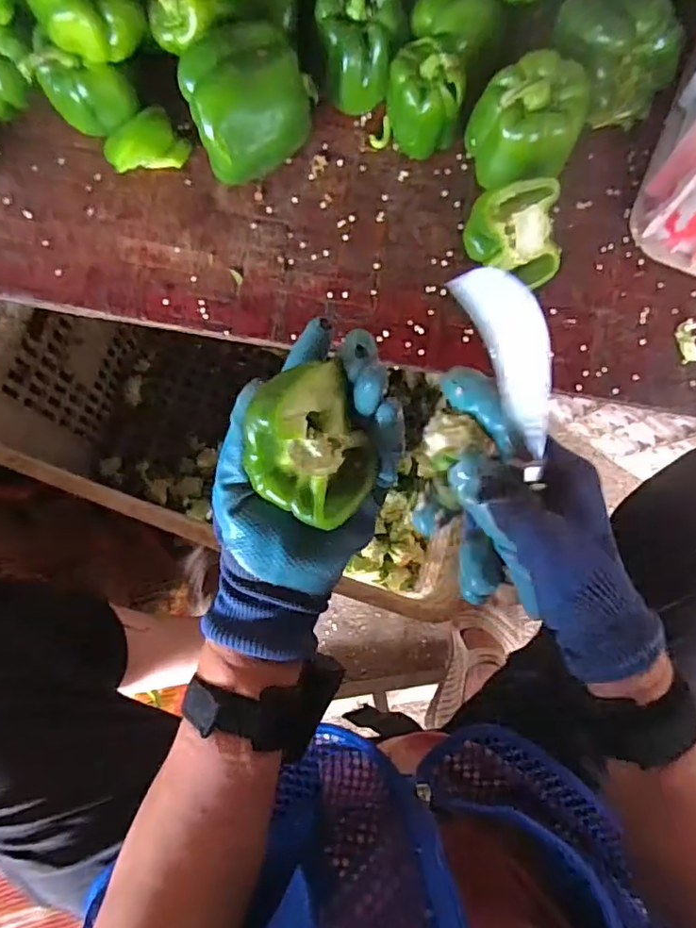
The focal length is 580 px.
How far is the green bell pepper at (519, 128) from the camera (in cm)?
45.1
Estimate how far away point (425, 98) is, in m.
0.43
